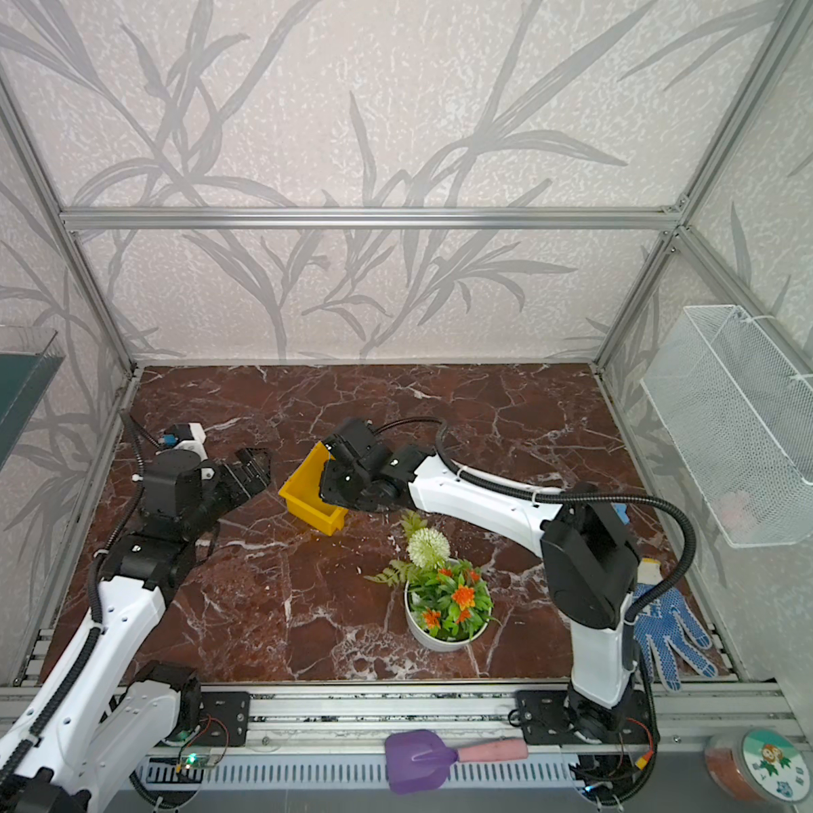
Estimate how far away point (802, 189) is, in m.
0.74
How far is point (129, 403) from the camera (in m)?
1.18
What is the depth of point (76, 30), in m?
0.75
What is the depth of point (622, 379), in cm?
121.9
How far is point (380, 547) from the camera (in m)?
0.93
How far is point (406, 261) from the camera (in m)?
1.07
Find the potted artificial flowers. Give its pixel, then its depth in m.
(449, 599), 0.685 m
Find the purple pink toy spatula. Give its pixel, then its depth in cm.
(418, 759), 70.6 cm
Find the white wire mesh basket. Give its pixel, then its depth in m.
(768, 474), 0.779 m
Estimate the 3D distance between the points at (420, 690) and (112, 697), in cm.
49.5
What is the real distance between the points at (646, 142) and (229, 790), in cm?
123.6
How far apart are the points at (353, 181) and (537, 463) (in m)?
0.68
